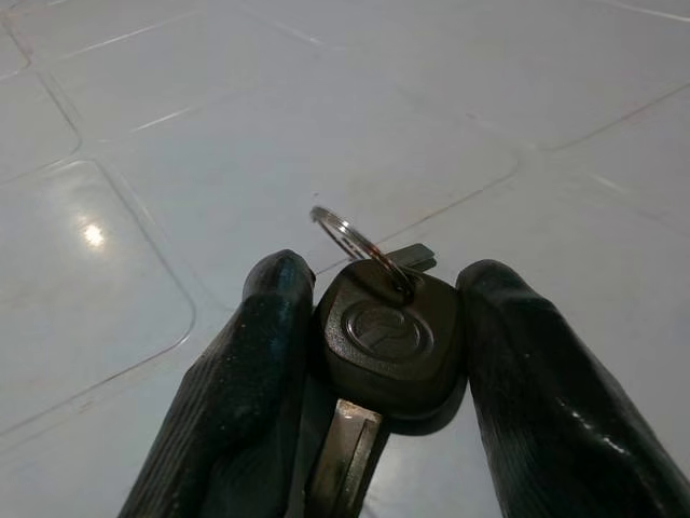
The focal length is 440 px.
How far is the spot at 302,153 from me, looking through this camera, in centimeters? The camera is 15.6 centimeters from the spot at 302,153.
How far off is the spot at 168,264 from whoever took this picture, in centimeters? The depth is 12.9 centimeters.
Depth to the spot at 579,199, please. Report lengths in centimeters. Depth: 12.9 centimeters.
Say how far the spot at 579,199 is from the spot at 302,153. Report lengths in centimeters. About 9.2 centimeters.
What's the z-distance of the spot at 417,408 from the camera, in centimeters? The depth is 8.7 centimeters.
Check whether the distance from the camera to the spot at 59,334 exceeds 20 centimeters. no
